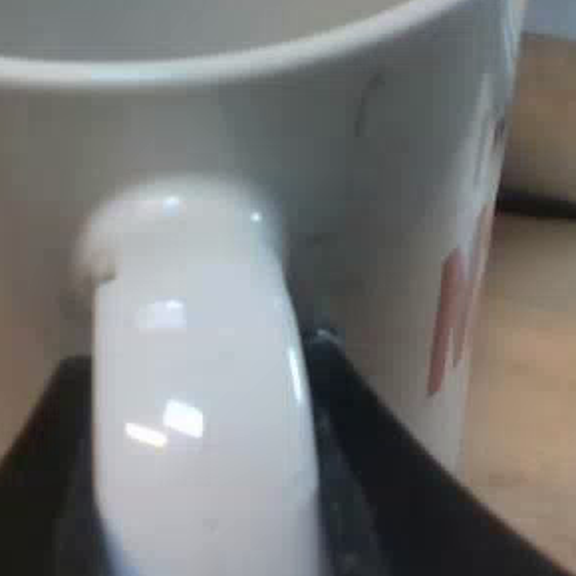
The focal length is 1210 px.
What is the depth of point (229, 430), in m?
0.085
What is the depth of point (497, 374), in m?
0.416
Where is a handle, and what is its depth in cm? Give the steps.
Position in the image: (205, 463)
Edge pixels: (95, 407), (306, 390)
Size in pixels = sqrt((306 - 95)**2 + (407 - 390)**2) = 212 px
Physical size ~ 1.6 cm
Distance = focal length * physical size / size in pixels = 1210 * 1.6 / 212 = 9.1 cm
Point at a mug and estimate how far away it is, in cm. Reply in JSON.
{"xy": [151, 18], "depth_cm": 17.8}
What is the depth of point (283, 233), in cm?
11.3
